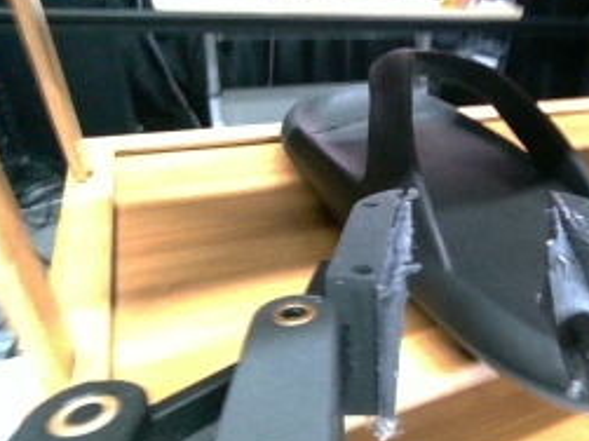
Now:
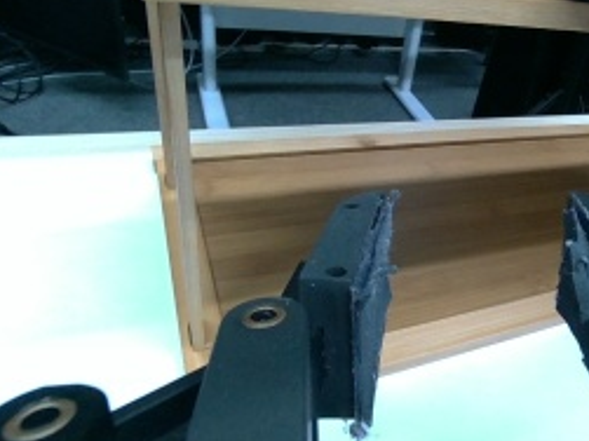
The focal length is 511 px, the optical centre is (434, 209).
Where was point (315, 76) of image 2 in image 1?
hidden
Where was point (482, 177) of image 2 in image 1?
hidden
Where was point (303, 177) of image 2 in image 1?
hidden
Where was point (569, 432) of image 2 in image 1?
out of view
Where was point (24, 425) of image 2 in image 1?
on the gripper
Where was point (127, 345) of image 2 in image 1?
out of view
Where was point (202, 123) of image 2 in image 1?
hidden
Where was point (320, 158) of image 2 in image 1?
hidden
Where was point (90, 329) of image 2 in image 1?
out of view
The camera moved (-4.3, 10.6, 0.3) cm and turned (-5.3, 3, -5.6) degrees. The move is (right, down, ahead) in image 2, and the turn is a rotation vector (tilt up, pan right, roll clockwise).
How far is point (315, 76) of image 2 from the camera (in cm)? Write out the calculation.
Same point in image 1: hidden, so can't triangulate
Depth ≈ 216.9 cm
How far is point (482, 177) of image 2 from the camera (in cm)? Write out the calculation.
Same point in image 1: hidden, so can't triangulate
Depth ≈ 43.5 cm
